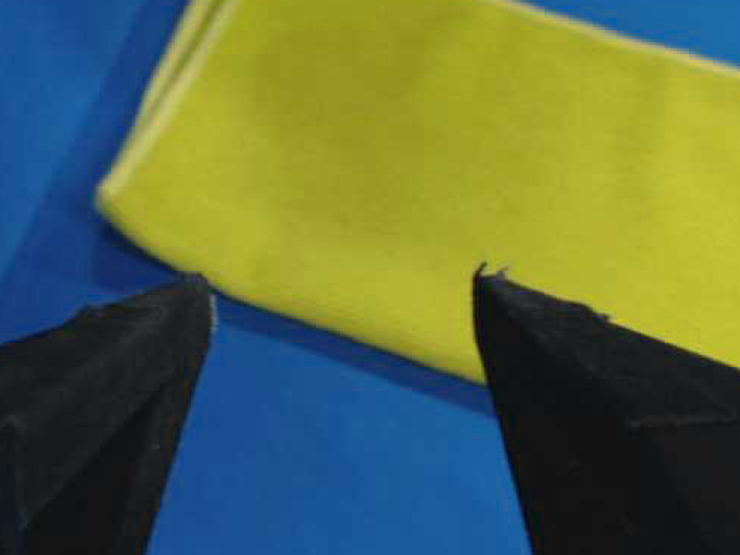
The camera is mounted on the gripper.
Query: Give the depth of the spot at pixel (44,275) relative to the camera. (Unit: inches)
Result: 11.5 inches
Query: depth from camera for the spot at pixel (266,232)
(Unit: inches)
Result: 11.8 inches
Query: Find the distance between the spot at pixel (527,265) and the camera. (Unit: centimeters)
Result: 30.0 centimeters
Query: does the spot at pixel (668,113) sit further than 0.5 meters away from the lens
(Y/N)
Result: N
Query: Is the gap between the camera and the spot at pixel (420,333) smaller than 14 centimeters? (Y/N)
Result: N
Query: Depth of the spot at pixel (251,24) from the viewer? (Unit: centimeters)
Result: 33.5 centimeters
